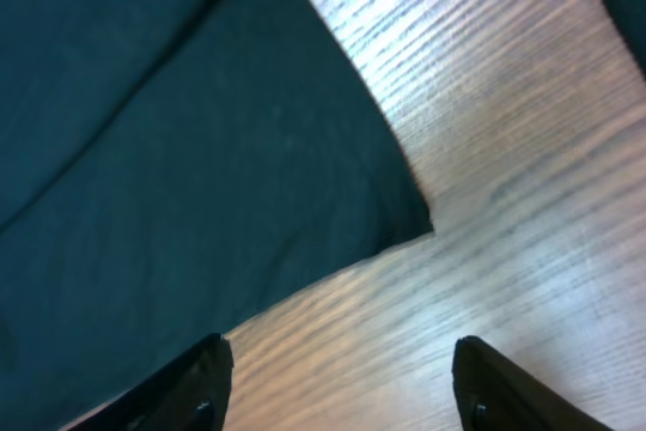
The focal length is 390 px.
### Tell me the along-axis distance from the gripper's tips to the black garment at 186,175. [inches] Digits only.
5.2

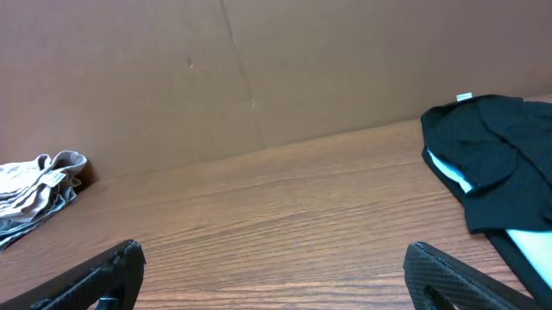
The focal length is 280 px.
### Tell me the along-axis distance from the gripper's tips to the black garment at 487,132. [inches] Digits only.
11.8

